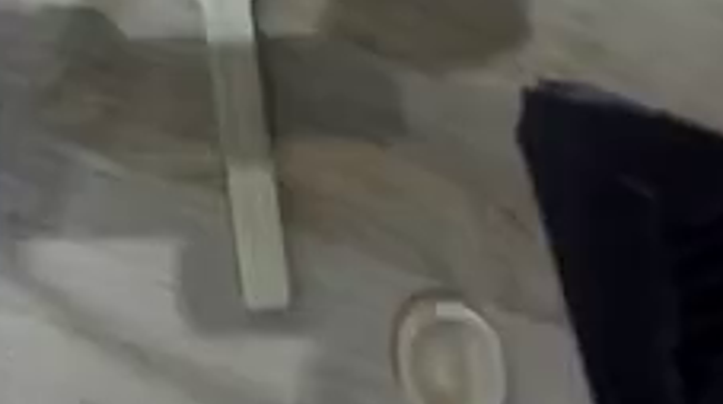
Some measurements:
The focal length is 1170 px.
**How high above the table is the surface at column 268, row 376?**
0.0 in

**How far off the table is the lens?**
10.5 in

